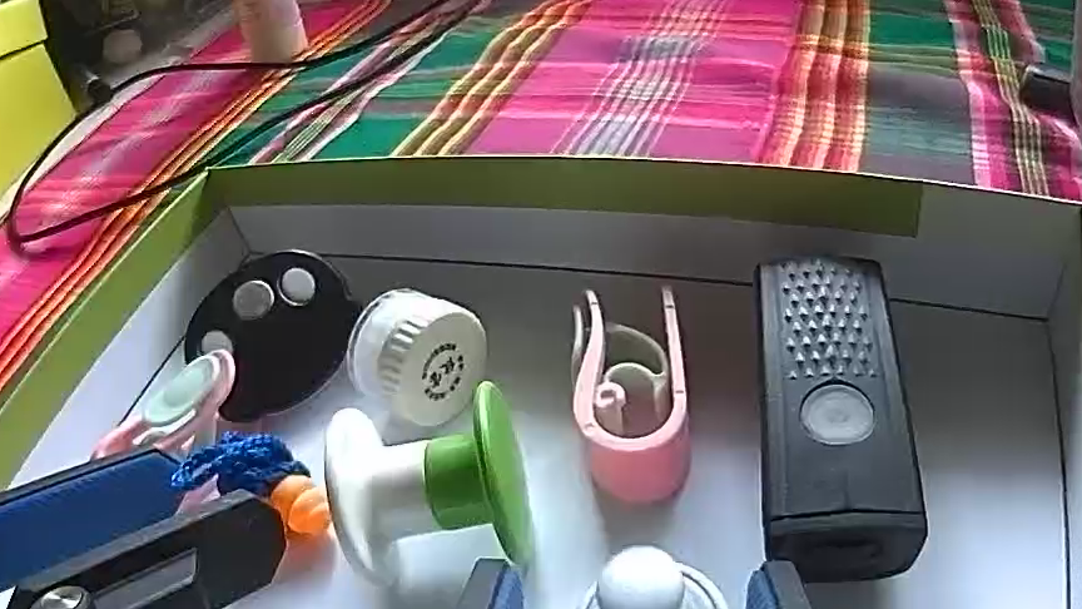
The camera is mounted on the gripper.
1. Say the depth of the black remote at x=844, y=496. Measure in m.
0.119 m
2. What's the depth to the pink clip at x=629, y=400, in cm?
15.1 cm
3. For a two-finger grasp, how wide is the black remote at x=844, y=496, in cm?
2.6 cm
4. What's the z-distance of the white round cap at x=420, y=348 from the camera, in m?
0.153 m
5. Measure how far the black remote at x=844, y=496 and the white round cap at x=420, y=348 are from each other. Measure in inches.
3.5 in
